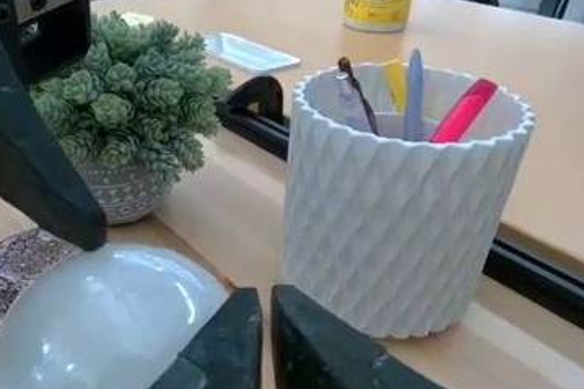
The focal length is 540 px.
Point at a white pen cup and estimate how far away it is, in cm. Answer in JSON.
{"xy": [404, 199], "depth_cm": 23.5}
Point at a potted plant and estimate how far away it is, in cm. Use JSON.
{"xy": [127, 100], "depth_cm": 32.3}
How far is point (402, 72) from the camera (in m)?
0.305
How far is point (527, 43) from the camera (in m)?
0.812
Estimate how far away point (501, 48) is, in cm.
78.1
